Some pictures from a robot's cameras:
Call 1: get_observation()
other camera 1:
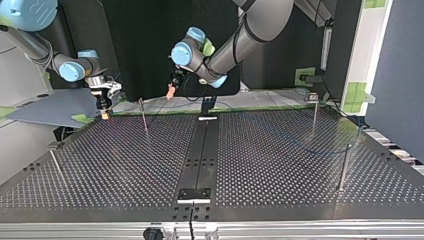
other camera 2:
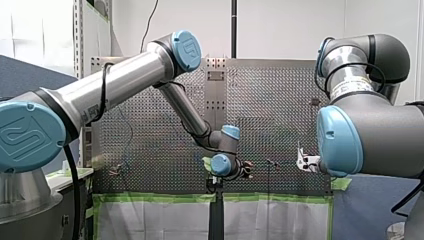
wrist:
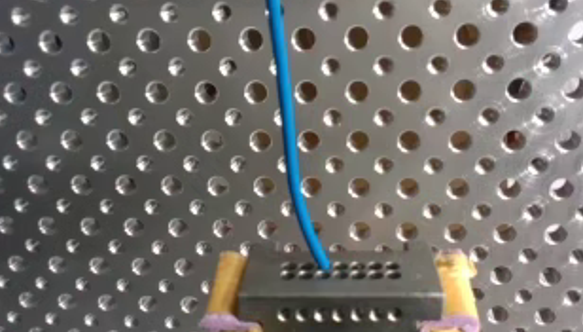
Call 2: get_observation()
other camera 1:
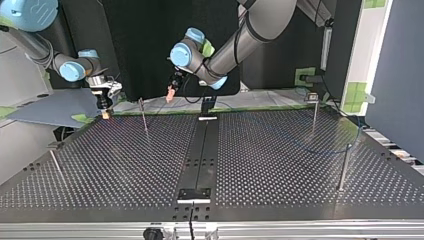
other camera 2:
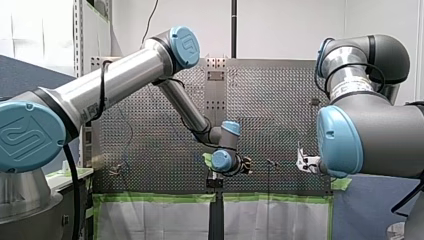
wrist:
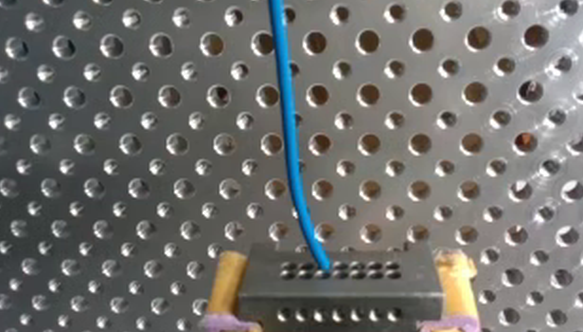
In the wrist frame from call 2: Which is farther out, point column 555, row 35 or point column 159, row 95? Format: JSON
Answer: {"result": "point column 159, row 95"}
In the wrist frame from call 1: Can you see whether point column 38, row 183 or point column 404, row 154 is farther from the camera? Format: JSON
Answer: {"result": "point column 38, row 183"}
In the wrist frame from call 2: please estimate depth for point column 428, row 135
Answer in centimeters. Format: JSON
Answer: {"result_cm": 22.2}
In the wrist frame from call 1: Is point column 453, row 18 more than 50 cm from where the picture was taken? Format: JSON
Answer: {"result": false}
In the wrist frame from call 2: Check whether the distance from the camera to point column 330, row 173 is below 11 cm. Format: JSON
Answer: {"result": false}
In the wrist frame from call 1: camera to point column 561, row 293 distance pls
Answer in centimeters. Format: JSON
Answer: {"result_cm": 23.6}
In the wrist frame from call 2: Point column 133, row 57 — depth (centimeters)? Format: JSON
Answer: {"result_cm": 23.2}
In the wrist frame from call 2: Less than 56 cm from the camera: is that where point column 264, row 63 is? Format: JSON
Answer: {"result": true}
